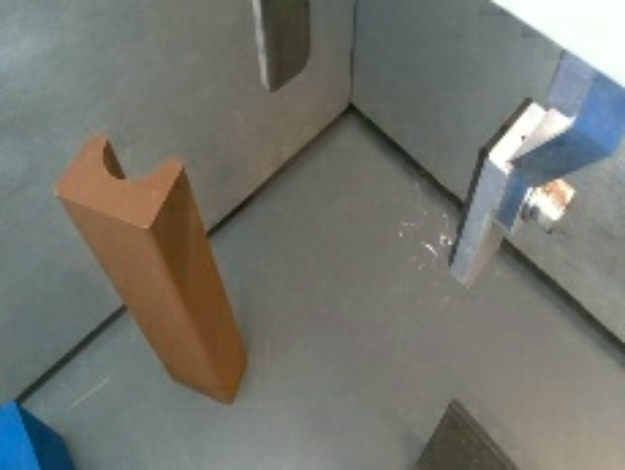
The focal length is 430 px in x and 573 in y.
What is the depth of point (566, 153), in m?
0.095
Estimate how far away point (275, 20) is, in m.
0.135
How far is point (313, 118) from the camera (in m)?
0.390
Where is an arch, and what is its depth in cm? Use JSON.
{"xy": [161, 262], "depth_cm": 18.3}
